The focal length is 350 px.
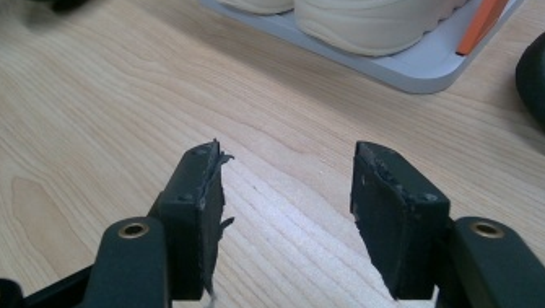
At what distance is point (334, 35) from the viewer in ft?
0.70

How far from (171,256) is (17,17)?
1.411ft

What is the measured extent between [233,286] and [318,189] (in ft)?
0.21

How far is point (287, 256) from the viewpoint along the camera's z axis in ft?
0.56

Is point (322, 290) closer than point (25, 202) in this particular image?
Yes

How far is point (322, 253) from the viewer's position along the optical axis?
6.69 inches

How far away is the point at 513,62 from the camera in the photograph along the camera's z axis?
218mm

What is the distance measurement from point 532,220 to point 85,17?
391 millimetres

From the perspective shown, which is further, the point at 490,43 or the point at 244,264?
the point at 490,43

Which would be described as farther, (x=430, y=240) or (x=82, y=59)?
(x=82, y=59)

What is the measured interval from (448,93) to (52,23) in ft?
1.20

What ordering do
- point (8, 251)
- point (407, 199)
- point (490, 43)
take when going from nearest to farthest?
point (407, 199) < point (8, 251) < point (490, 43)

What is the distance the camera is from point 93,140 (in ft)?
0.79

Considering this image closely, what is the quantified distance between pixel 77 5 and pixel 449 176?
384mm

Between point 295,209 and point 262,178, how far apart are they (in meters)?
0.03

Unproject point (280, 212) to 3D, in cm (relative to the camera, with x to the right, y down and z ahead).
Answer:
(0.4, 3.1, 18.6)

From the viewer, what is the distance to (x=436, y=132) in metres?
0.20

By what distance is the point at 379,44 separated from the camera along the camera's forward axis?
211 millimetres

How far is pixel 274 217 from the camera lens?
7.28 inches

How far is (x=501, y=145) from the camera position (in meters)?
0.19

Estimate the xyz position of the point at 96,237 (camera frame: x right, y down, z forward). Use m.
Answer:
(-0.099, 0.047, 0.196)

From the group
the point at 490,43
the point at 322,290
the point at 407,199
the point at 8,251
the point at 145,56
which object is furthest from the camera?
the point at 145,56

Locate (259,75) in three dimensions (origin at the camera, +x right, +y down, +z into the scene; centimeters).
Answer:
(-0.9, -5.5, 25.0)
